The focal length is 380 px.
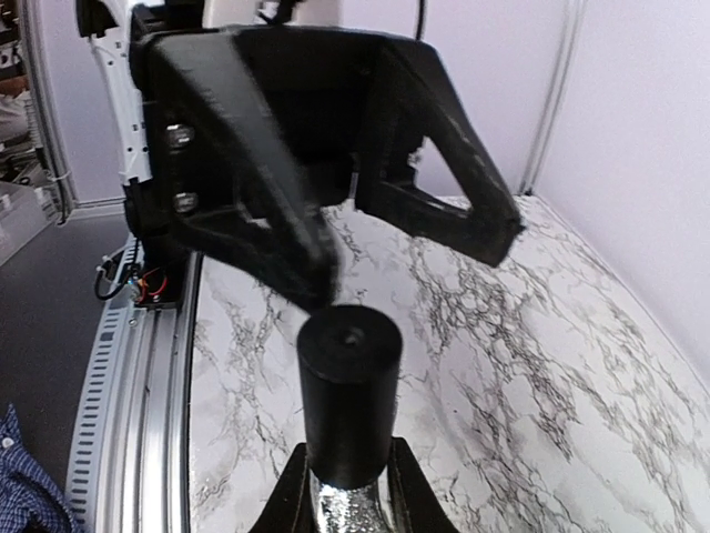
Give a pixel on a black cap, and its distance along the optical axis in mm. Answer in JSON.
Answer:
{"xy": [350, 383], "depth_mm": 53}

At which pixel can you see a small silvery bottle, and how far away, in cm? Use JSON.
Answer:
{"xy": [352, 505], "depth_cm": 6.6}

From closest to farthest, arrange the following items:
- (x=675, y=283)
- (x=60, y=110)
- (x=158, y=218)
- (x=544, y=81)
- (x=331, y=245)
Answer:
(x=331, y=245)
(x=158, y=218)
(x=675, y=283)
(x=60, y=110)
(x=544, y=81)

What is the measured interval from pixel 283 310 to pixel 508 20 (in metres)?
0.686

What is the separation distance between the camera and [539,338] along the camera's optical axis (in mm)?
469

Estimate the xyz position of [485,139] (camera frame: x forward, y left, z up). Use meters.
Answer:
(0.772, -0.306, 0.271)

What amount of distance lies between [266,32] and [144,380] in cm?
39.7

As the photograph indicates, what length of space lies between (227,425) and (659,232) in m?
0.720

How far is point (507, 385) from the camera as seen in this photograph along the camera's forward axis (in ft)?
1.336

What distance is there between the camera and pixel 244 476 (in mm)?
308

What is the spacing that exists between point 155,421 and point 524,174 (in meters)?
0.896

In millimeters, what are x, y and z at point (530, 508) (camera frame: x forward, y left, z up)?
(290, -180, -237)

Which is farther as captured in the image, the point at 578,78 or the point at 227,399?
the point at 578,78

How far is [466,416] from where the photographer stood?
375 millimetres

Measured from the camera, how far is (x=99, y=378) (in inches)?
14.45

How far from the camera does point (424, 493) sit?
0.065 metres

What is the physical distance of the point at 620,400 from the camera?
1.267 feet

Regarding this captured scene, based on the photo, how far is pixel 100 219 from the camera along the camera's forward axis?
0.609 meters

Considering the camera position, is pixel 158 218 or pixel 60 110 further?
pixel 60 110
